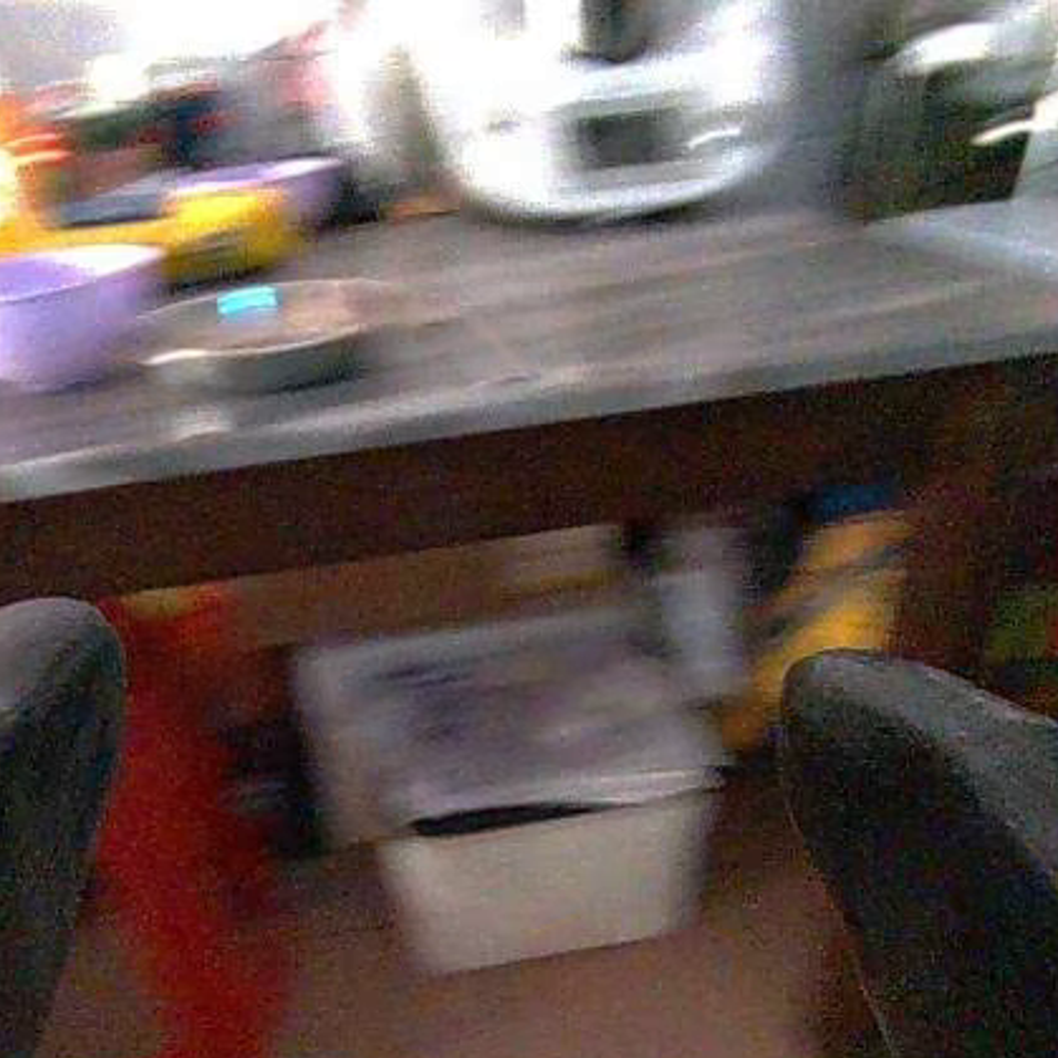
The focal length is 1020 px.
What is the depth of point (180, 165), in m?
1.014
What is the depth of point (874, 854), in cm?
8.3
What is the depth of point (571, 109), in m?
0.869
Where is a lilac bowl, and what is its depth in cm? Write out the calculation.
Position in the image: (309, 178)
Endpoints: (195, 174), (337, 198)
Span in the image = √((337 - 195)² + (198 - 174)²) = 144 px
True span ≈ 14.0 cm
Depth = focal length · true span / span in the image = 1020 · 14.0 / 144 = 99.2 cm
